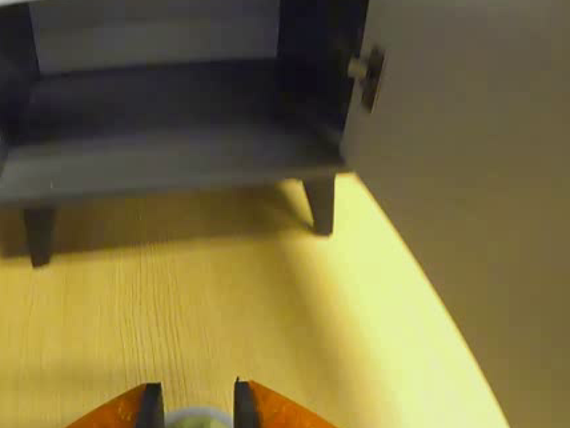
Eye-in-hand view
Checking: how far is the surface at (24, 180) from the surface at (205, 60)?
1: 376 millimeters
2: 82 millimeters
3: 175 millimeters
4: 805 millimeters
1
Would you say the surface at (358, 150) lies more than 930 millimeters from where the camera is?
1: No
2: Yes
1
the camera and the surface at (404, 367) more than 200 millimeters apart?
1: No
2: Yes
2
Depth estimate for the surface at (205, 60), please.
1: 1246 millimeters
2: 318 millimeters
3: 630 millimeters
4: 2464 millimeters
3
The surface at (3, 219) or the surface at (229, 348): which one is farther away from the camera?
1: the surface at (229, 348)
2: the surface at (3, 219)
2
